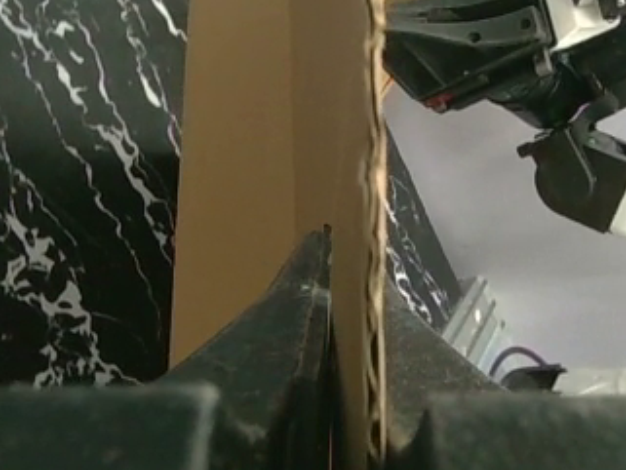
Question: Tell me how far into the scene the spot at <80, 197> sits, measured from the camera. A rough figure will do. Tell me briefly.
Answer: About 478 mm from the camera.

Question: Now find how far the spot at <305, 299> is from the spot at <373, 22>. A rough figure will do. Tell me briefly.
Answer: Best guess: 45 mm.

Question: The spot at <515, 377>: less than 300 mm from camera?
Answer: no

